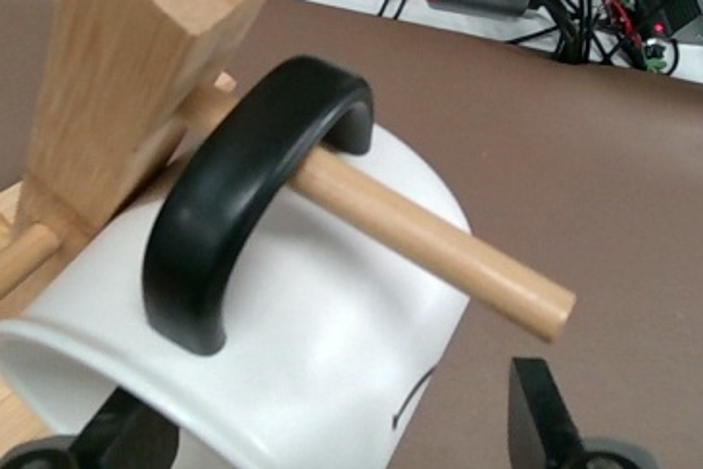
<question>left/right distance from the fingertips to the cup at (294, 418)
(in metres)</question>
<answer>left by 0.007</answer>
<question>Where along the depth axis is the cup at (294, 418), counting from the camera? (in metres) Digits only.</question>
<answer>0.139</answer>
